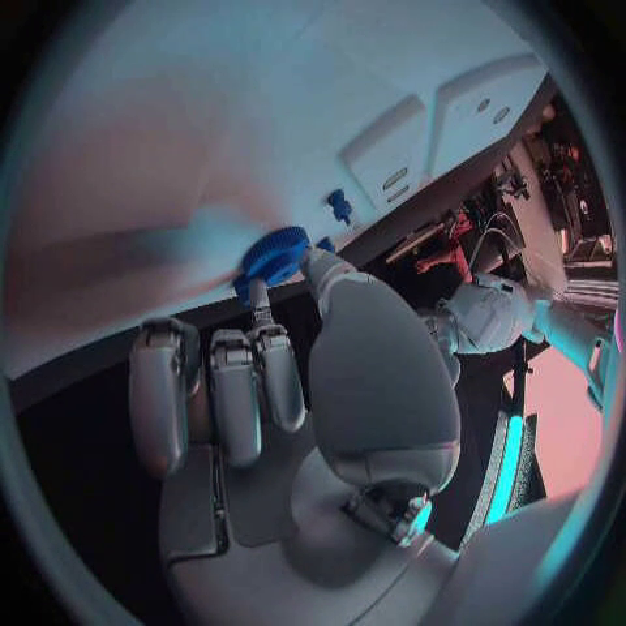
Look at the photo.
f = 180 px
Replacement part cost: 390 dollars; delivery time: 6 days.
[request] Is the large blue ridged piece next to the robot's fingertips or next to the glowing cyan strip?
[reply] Fingertips
[request] What distance is the point at <273, 252> from the camera at, in mm? Number only.
[reply] 125
[request] Farther one, the spot at <347, 161> or the spot at <183, 299>?
[reply] spot at <183, 299>
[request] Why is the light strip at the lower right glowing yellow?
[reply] The light strip is not yellow; it is glowing cyan.
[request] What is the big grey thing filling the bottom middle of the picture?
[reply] A robot hand
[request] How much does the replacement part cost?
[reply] The replacement part costs 390 dollars.
